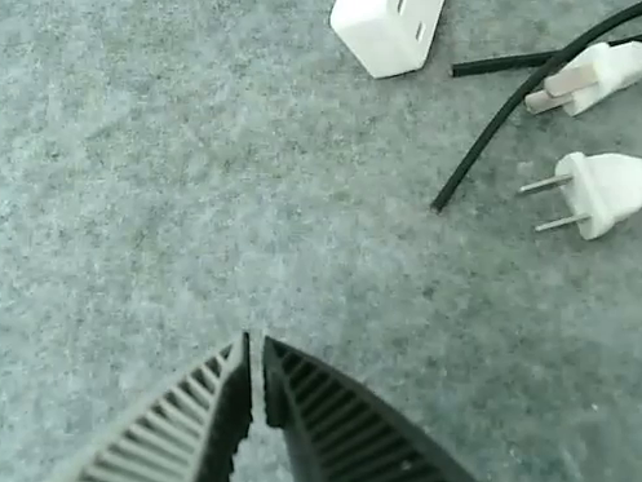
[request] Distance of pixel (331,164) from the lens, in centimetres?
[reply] 16.7
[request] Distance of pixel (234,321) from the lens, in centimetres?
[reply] 16.0
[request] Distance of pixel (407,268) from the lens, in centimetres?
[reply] 16.1
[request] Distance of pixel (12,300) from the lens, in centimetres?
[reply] 16.5
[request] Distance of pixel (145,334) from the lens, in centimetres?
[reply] 16.1
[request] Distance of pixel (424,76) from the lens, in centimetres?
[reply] 17.1
